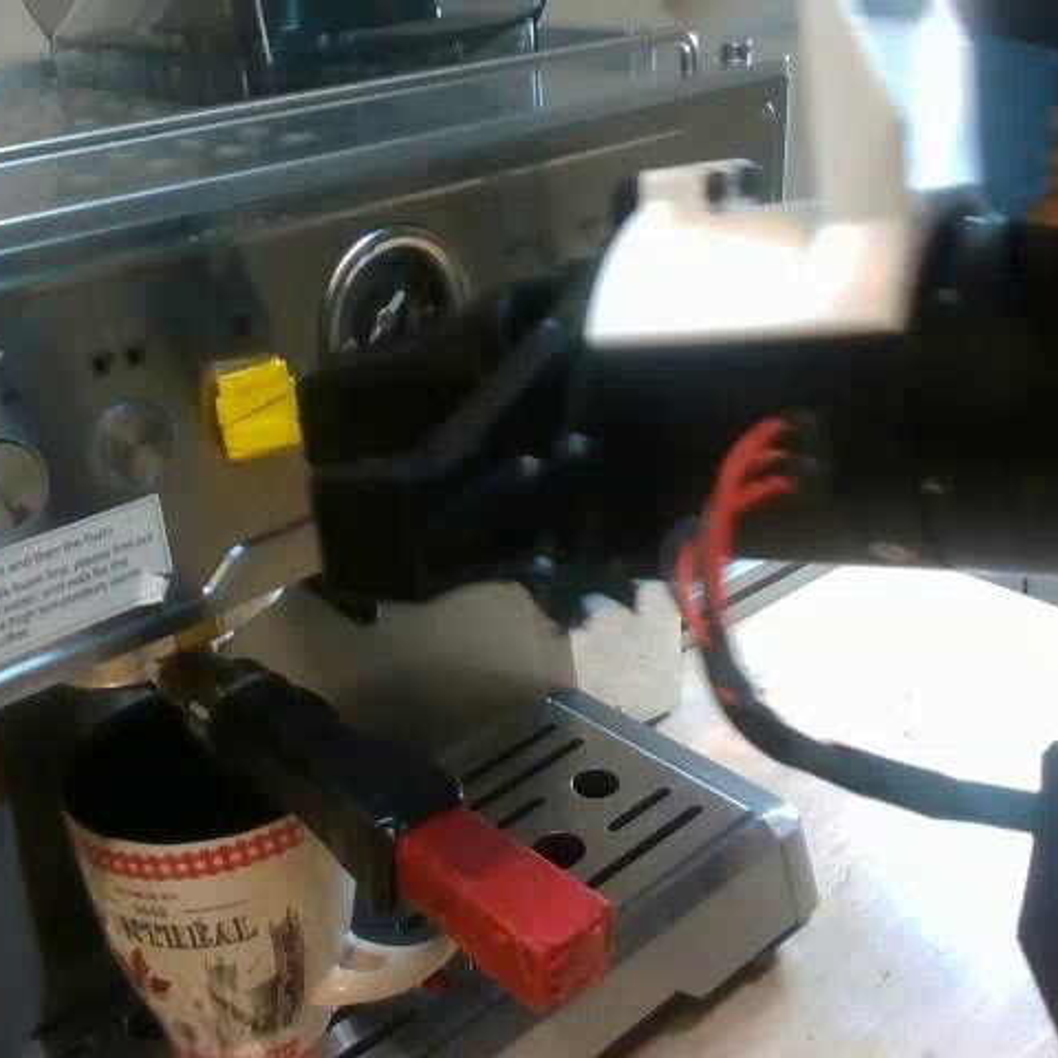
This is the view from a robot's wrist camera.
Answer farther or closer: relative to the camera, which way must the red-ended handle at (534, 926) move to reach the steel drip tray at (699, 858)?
farther
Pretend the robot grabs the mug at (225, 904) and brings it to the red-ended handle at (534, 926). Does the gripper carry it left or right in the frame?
right
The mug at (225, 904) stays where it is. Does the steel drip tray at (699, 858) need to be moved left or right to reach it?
left
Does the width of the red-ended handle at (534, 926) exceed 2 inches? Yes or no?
no
